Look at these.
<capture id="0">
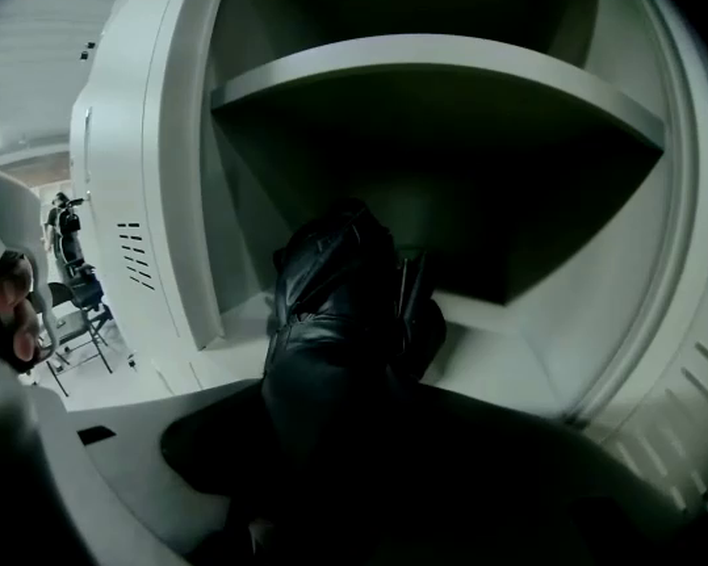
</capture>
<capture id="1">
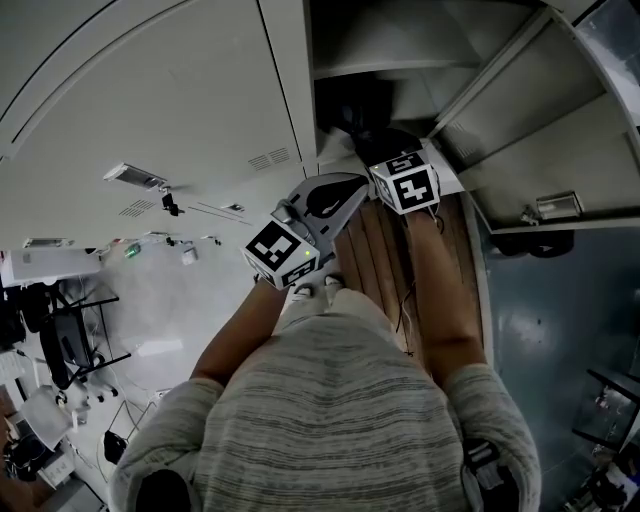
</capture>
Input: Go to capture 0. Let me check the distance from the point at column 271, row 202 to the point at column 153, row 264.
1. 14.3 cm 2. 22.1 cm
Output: 1
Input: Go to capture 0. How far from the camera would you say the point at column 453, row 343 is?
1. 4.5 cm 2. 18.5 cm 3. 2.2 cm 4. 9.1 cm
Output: 2
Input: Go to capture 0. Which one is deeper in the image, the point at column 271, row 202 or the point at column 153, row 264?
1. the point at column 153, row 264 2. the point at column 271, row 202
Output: 2
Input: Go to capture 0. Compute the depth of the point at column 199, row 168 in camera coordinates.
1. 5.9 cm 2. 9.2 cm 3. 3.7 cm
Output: 2
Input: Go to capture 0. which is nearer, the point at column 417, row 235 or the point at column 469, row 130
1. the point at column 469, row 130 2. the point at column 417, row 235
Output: 1
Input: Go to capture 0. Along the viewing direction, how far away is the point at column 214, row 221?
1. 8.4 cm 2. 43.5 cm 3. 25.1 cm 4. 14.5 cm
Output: 4
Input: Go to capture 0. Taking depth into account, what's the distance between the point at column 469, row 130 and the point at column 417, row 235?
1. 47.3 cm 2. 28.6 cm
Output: 2
